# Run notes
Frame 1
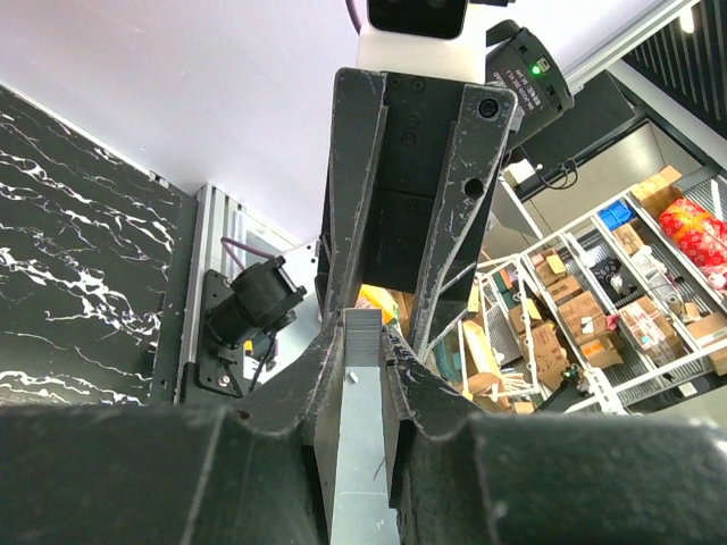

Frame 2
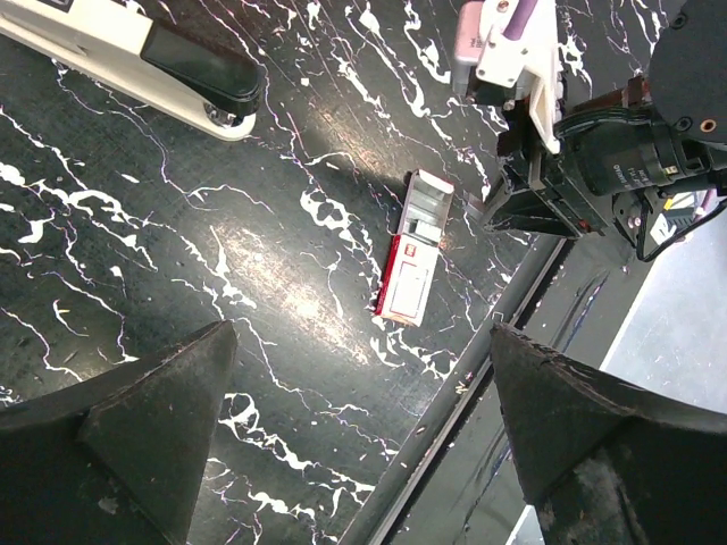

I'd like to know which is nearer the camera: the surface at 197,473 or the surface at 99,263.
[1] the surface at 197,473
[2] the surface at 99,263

[1]

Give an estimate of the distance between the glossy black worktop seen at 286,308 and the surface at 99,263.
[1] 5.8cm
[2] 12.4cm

[2]

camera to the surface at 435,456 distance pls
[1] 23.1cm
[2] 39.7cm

[2]

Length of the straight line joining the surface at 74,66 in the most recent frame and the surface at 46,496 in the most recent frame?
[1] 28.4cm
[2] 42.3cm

[1]

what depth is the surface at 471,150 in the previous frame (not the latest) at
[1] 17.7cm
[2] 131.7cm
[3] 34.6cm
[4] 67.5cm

[1]

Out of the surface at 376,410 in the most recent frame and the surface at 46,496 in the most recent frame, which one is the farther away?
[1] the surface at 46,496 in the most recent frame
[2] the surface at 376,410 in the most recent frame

[2]

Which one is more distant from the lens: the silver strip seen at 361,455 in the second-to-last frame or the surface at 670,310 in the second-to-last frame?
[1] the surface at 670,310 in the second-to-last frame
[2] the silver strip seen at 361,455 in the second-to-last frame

[1]

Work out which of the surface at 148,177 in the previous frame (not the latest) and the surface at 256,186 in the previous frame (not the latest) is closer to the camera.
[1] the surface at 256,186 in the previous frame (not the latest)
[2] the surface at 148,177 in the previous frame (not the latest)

[2]

